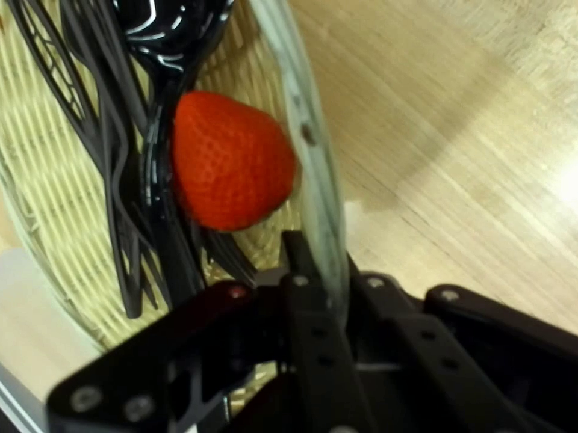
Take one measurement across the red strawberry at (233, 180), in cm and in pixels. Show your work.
Real size ≈ 4.8 cm
Edge pixels: (231, 231), (237, 101)
Size in pixels = √((237 − 231)² + (231 − 101)²) = 130 px
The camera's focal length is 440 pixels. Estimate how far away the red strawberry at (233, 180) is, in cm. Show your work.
Distance from the camera = focal length × real size ÷ size in pixels = 440 × 4.8 ÷ 130 = 16.2 cm
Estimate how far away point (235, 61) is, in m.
0.176
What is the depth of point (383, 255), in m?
0.241
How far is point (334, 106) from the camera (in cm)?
21.6
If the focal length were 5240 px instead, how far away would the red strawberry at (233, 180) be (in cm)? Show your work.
Distance from the camera = focal length × real size ÷ size in pixels = 5240 × 4.8 ÷ 130 = 193.5 cm
